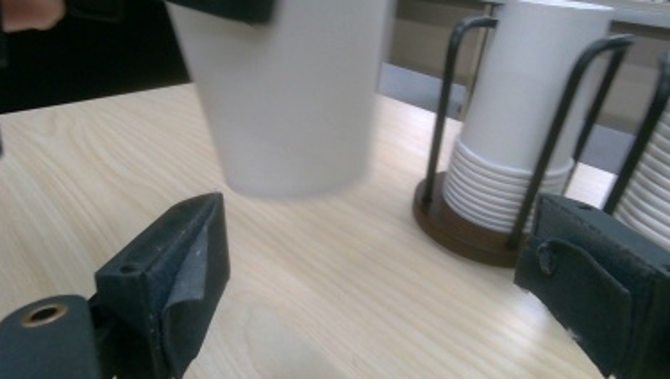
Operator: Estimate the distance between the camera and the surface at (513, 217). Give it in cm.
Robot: Maybe 23.8 centimeters.
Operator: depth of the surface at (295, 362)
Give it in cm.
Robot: Roughly 17.5 centimeters.
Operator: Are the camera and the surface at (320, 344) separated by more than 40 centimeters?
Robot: No.
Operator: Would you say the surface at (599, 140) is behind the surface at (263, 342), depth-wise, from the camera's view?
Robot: Yes.
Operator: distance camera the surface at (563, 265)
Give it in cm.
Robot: Looks like 8.1 centimeters.
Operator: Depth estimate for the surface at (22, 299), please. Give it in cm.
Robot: 19.6 centimeters.
